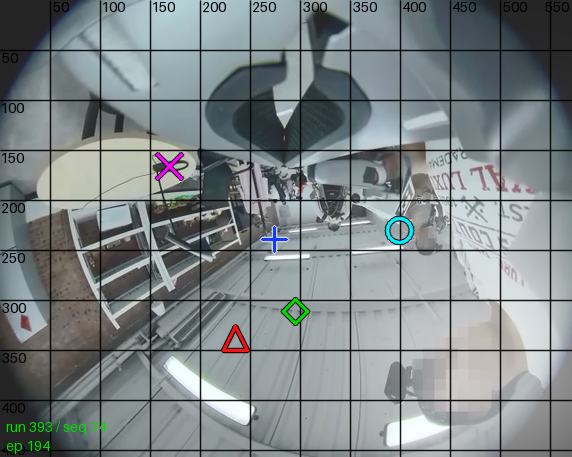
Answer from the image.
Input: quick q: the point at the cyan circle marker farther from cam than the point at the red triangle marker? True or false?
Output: true
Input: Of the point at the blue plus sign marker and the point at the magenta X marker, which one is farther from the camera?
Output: the point at the blue plus sign marker
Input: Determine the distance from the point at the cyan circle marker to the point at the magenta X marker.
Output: around 5.49m
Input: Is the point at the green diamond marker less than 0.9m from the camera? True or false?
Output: false
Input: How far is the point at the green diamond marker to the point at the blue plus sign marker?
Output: around 3.38m
